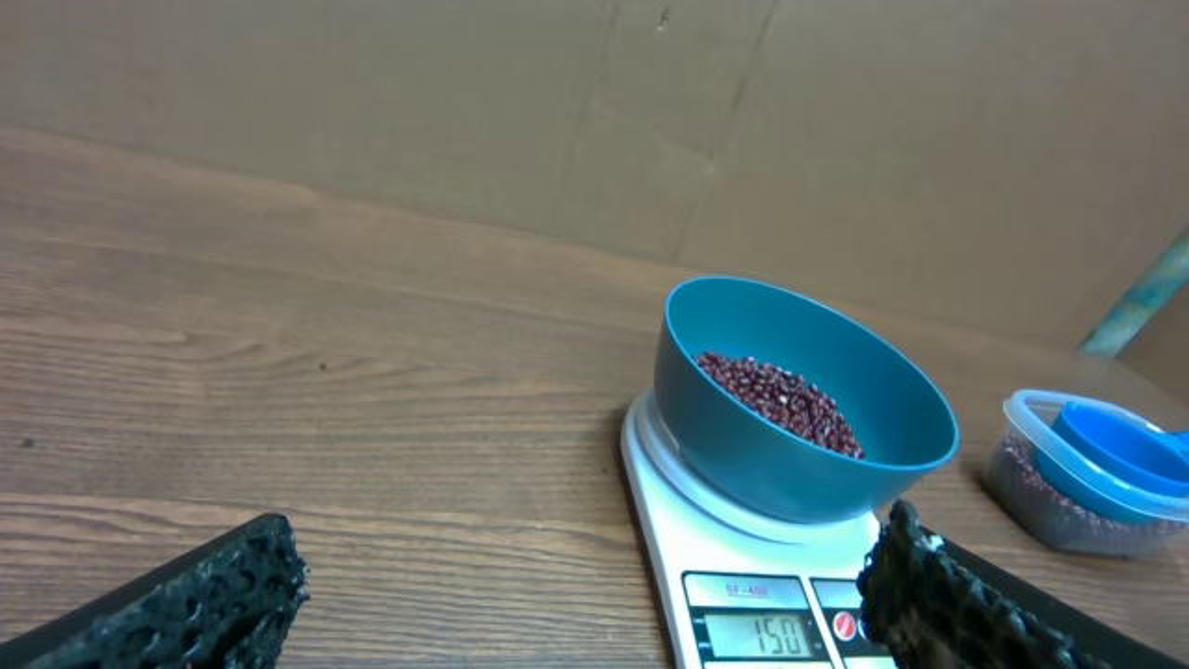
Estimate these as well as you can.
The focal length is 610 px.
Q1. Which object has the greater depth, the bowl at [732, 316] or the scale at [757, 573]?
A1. It would be the bowl.

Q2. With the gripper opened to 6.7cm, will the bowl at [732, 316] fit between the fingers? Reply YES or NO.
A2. NO

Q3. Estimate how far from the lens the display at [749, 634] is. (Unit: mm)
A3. Depth: 274mm.

